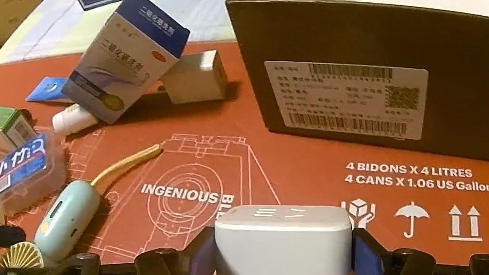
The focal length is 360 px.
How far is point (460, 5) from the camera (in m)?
0.349
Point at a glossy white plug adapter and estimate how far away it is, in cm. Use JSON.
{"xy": [284, 247], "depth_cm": 12.0}
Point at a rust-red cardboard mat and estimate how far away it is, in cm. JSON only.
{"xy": [381, 153], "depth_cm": 25.3}
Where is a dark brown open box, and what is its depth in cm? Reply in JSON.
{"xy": [453, 86], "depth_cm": 19.1}
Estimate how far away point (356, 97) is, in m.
0.222
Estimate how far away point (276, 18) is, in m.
0.192
